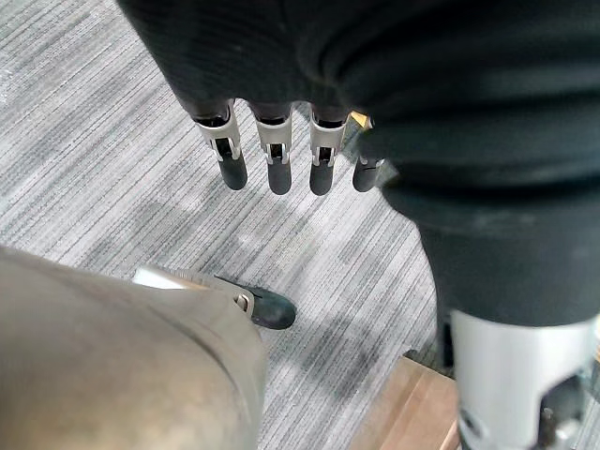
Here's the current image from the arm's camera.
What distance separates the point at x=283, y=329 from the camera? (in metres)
0.540
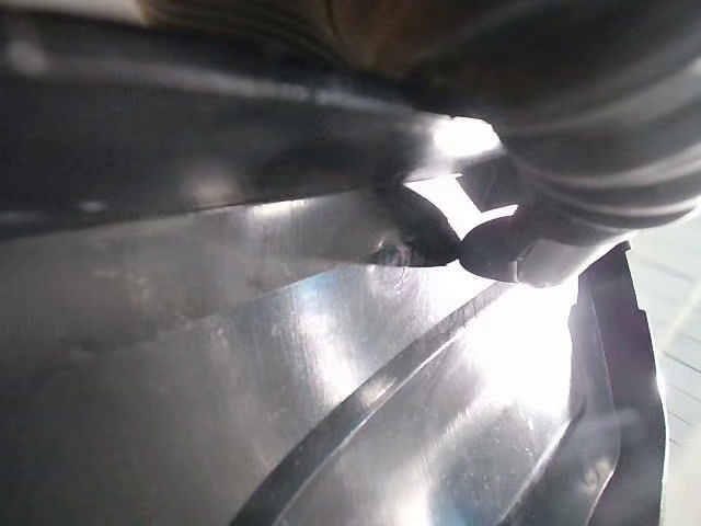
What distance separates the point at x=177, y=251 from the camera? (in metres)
0.077
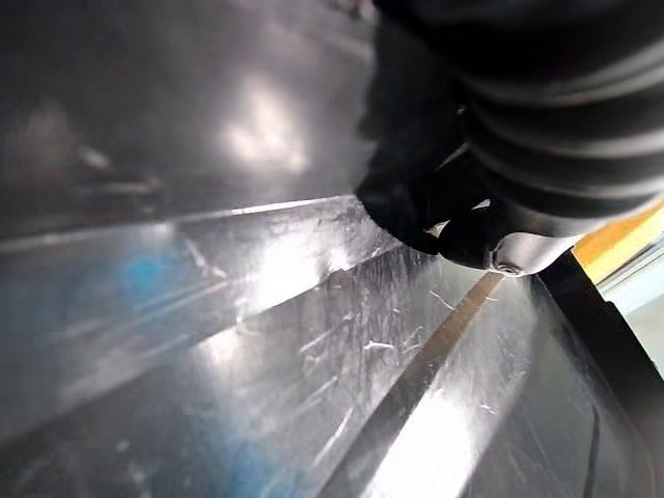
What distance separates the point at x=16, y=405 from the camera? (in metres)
0.079
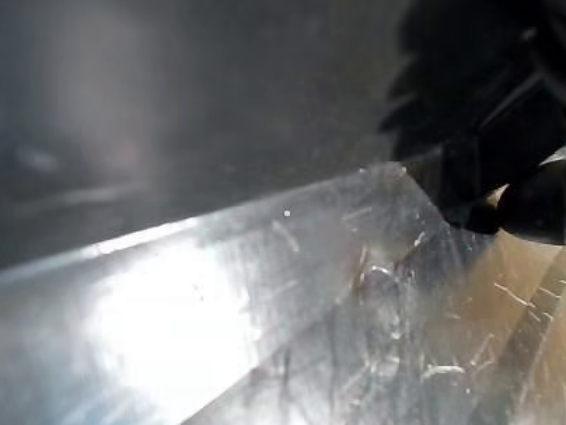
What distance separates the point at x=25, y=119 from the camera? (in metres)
0.074
